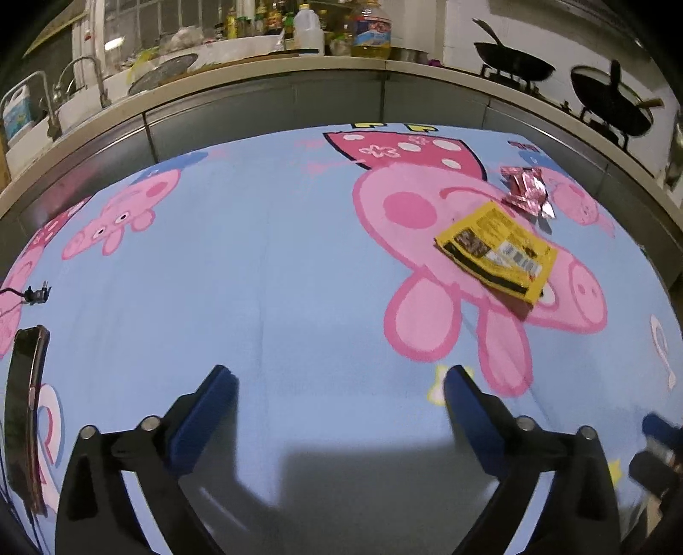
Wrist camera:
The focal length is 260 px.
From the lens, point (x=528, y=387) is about 110 mm away.
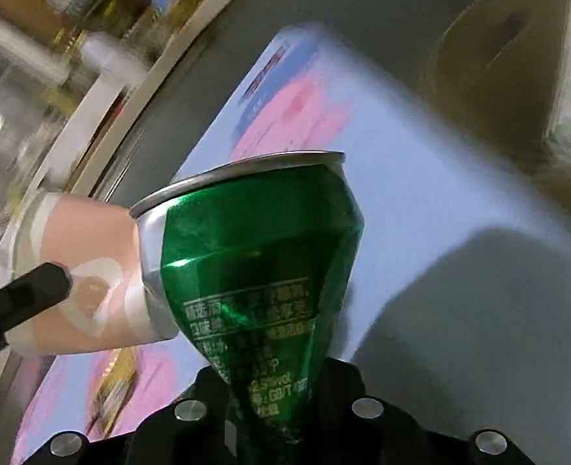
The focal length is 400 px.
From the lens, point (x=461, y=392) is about 120 mm away.
